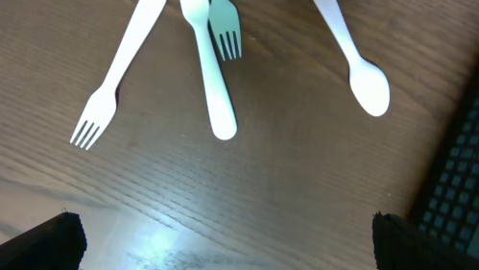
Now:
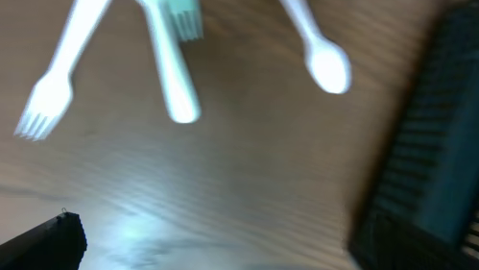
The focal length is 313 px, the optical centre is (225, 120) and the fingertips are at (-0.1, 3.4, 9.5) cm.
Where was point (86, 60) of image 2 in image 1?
[132, 74]
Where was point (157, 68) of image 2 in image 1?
[201, 84]
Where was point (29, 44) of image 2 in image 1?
[84, 61]
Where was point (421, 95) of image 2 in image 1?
[469, 122]
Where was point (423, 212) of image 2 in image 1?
[473, 246]
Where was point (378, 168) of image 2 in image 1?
[420, 195]
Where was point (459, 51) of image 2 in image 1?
out of view
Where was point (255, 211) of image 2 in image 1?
[290, 232]
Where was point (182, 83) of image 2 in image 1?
[223, 100]
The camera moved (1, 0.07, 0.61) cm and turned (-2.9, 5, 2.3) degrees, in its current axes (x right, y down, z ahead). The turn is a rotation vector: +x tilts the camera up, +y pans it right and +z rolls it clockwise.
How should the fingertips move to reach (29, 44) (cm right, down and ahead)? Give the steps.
Match in image 1: (84, 61)
Lens distortion: small
With the camera's turn undone = (84, 61) rotated by (2.9, -5, -2.3) degrees = (45, 48)
Shift in x = 45 - 29 = 16 px
Pixels from centre = 45 - 225 = -180 px
Depth = (focal length × move right - pixels from centre × move ahead) / shift = (313 × 1 - (-180) × 0.61) / 16 = (313 - (-109.8)) / 16 = 422.8 / 16 = 26.4 cm
Right of the camera ≈ -16.7 cm
Down from the camera ≈ -6.5 cm
Offset = (right, down, depth) - fingertips = (-16.7, -6.5, 26.4) - (-0.1, 3.4, 9.5) = (-16.6, -9.9, 16.9) cm
Would closing now pinch that exact spot? no
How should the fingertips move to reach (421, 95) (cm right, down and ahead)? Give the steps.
Match in image 1: (469, 122)
Lens distortion: small
With the camera's turn undone = (469, 122) rotated by (2.9, -5, -2.3) degrees = (428, 98)
Shift in x = 428 - 421 = 7 px, too small to triangulate
Estimated depth ≈ 27.8 cm
Right of the camera ≈ 17.7 cm
Down from the camera ≈ -2.2 cm
Offset = (right, down, depth) - fingertips = (17.7, -2.2, 27.8) - (-0.1, 3.4, 9.5) = (17.8, -5.6, 18.3) cm
Would closing now pinch that exact spot? no
